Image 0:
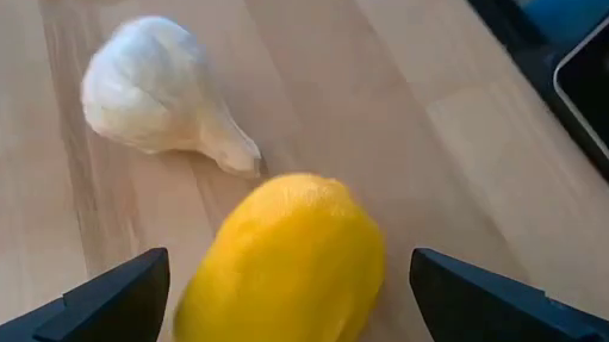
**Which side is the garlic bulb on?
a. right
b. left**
b.

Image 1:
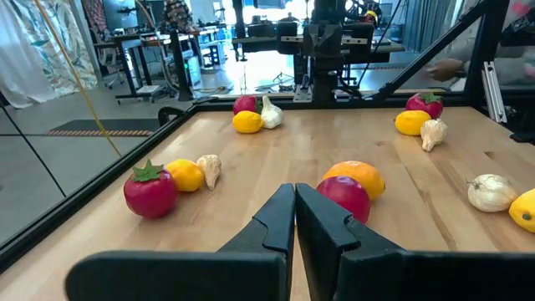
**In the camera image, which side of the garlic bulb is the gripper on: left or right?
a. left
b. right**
a.

